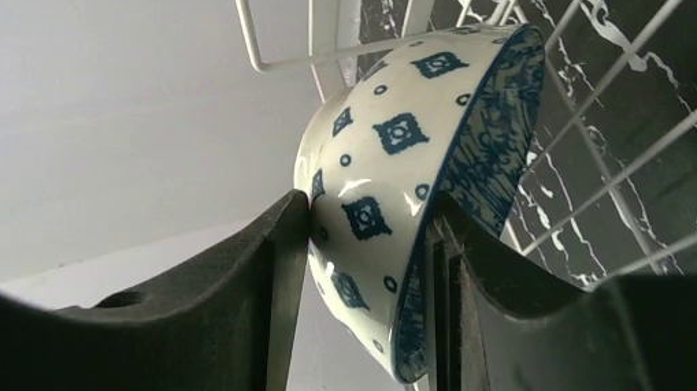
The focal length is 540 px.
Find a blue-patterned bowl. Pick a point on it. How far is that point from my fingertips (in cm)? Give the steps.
Where the fingertips would meet: at (364, 199), depth ~ 14.9 cm
Blue-patterned bowl: at (440, 119), depth ~ 12.9 cm
Forward = object depth - fingertip depth = 12.9 - 14.9 = -2.0 cm
Right of the fingertips ~ 1.9 cm
Down from the fingertips ~ -2.1 cm
Total distance = sqrt(forward**2 + right**2 + down**2) = sqrt((-2.0)**2 + 1.9**2 + (-2.1)**2) = 3.5 cm
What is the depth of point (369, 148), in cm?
13.5
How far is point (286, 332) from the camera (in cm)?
11.5
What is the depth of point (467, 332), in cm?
8.1
